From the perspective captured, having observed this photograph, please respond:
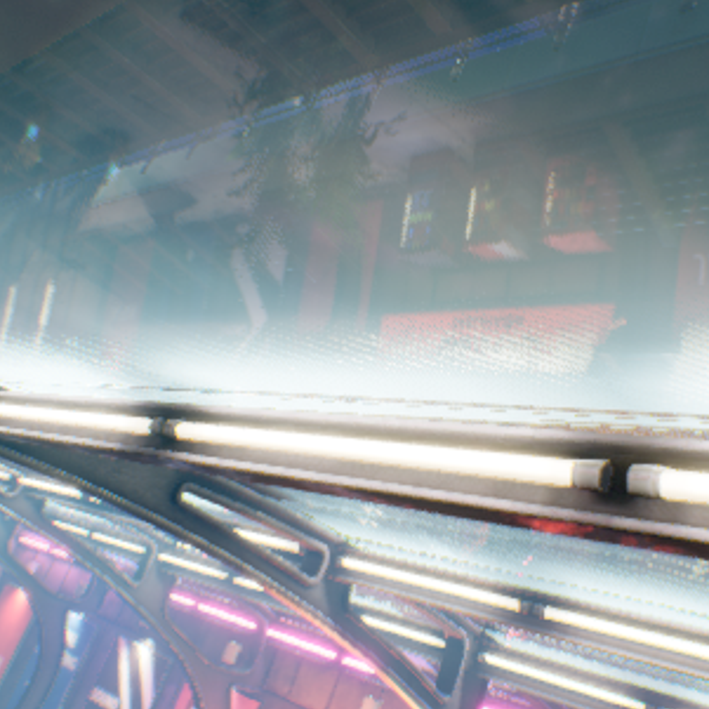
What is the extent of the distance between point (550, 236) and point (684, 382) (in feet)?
19.5

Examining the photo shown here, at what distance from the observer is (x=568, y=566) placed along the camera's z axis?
3547 centimetres

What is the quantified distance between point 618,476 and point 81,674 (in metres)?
22.4

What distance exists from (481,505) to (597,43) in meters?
13.3

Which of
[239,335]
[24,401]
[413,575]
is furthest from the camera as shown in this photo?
[239,335]

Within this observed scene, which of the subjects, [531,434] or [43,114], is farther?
[43,114]

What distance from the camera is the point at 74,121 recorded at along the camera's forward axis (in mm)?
19147

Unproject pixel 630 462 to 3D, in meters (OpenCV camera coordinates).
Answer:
(0.79, 0.31, 2.07)

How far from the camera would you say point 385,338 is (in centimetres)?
2061

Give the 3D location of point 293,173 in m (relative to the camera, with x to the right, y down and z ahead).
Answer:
(-1.35, -4.35, 18.50)

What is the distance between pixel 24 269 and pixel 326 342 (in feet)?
38.7

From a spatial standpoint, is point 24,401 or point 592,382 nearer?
point 24,401

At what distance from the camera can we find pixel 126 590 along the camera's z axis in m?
13.8

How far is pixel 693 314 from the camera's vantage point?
13.9 meters

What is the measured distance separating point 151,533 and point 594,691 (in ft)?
28.9

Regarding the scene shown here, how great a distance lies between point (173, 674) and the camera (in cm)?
1879

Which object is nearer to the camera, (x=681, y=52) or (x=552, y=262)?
(x=681, y=52)

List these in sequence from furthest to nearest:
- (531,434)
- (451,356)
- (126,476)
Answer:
(451,356) > (126,476) > (531,434)

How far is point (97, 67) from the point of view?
680 inches

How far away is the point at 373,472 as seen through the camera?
2725 millimetres

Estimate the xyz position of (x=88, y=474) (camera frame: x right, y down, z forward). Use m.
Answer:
(-1.96, 0.91, 5.93)

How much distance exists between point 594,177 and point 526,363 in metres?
9.15

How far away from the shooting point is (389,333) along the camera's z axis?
2019 centimetres
